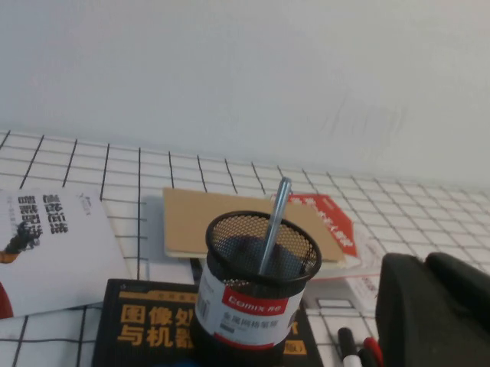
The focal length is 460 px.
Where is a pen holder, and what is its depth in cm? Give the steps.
Location: (246, 309)
Opposite edges: (200, 283), (300, 299)
Size in the image = sqrt((300 - 200)^2 + (299 - 283)^2) = 101 px
Physical size ≈ 7.7 cm
Depth = focal length * physical size / size in the image = 460 * 7.7 / 101 = 35.1 cm
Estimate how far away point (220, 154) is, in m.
0.801
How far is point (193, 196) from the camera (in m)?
0.608
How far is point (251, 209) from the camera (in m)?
0.611
